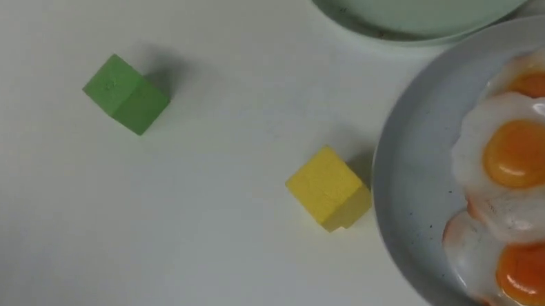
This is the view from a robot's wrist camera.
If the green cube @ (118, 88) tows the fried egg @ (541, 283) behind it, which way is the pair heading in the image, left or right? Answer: left
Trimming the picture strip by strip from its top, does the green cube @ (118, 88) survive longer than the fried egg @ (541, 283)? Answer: no
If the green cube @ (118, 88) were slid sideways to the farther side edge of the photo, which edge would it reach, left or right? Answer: right
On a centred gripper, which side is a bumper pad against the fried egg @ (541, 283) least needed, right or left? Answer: left
